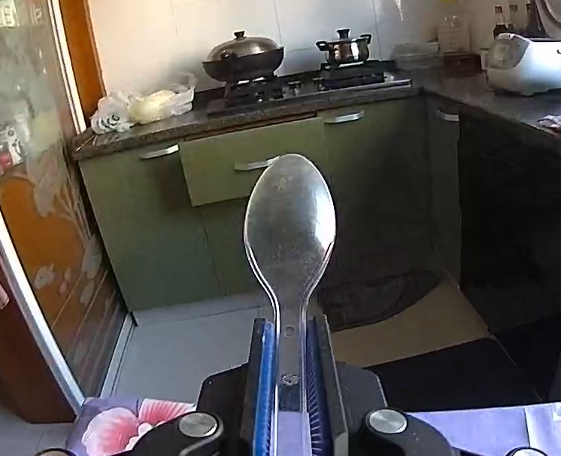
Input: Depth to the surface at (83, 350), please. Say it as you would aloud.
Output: One hundred thirty-eight centimetres.
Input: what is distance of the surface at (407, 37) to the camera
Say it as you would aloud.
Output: Two hundred centimetres.
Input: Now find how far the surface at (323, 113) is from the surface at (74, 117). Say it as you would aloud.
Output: Ninety-five centimetres.
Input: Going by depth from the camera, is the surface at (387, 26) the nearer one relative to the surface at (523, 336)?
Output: No.
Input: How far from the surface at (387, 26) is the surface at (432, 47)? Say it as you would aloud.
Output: Twenty-three centimetres.
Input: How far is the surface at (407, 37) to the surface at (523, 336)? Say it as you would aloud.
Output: One hundred forty-eight centimetres.
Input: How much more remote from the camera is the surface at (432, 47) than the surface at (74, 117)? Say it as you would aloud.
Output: Thirty centimetres.
